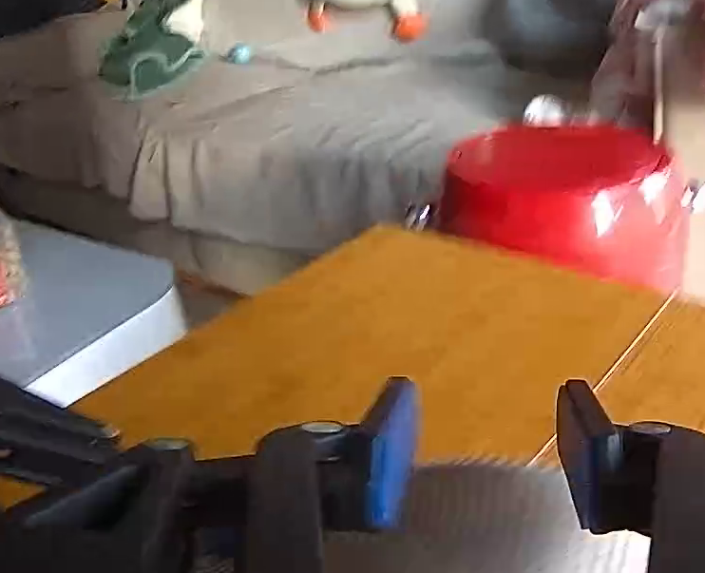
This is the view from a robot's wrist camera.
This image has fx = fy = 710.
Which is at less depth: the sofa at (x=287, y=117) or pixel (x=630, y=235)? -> Pixel (x=630, y=235).
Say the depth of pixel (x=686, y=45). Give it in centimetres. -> 74.8 centimetres.
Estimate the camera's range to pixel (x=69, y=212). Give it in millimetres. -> 2080 millimetres.
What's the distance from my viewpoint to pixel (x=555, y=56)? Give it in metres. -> 1.378 metres.
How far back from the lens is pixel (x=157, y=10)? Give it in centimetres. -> 218.7 centimetres.
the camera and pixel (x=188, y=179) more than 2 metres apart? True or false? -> False.
